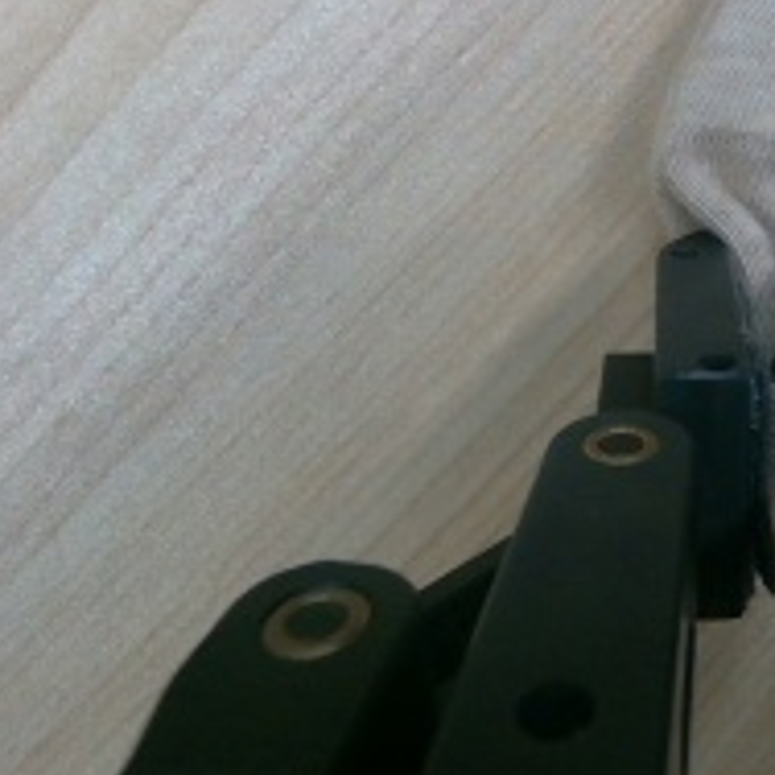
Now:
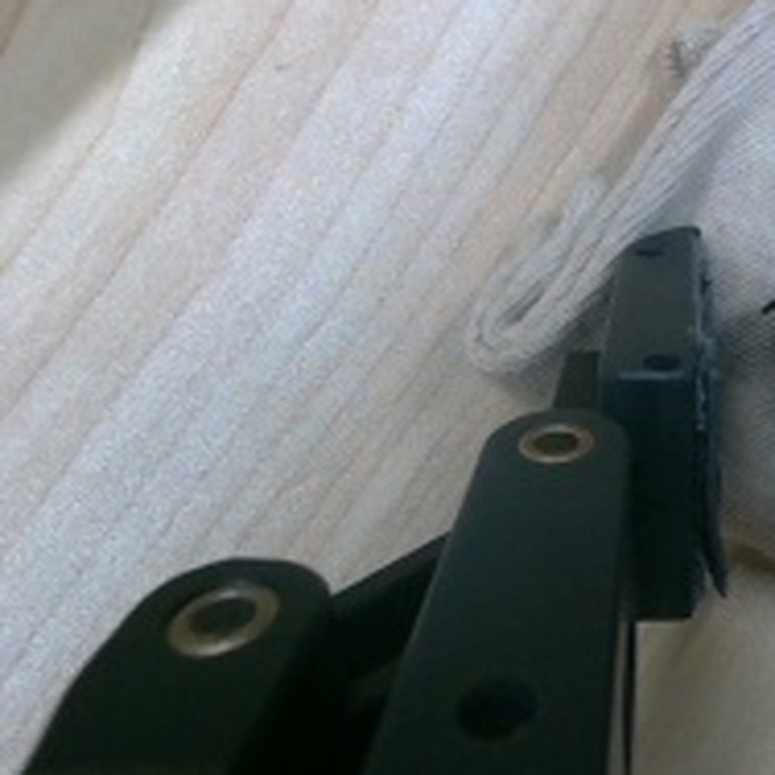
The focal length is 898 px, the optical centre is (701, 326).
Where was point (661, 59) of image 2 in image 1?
out of view
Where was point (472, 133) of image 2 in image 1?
out of view
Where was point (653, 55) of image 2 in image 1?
out of view
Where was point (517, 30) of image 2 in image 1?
out of view
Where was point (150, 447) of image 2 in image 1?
out of view
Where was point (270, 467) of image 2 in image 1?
out of view
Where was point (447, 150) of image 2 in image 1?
out of view
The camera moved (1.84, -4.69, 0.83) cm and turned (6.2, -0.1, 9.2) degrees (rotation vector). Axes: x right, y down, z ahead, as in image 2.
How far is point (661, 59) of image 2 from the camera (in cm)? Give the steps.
In image 1: out of view, so can't triangulate
Estimated depth ≈ 13.1 cm
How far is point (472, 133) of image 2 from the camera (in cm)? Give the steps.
In image 1: out of view, so can't triangulate
Estimated depth ≈ 12.4 cm
